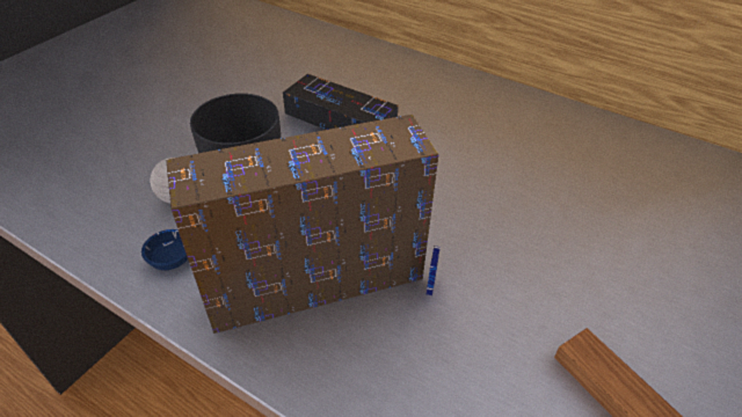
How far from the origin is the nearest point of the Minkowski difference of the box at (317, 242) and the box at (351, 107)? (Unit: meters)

0.189 metres

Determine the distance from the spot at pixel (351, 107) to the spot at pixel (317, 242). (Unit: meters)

0.351 metres

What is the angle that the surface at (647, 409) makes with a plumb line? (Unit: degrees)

90 degrees

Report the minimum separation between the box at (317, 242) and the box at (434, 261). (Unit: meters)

0.007 metres

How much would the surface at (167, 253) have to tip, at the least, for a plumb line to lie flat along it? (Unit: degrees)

90 degrees

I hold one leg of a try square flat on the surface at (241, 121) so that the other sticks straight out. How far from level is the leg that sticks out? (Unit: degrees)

5 degrees

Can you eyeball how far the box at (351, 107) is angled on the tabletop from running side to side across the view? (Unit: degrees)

31 degrees

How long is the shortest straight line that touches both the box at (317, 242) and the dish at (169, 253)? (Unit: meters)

0.043 metres

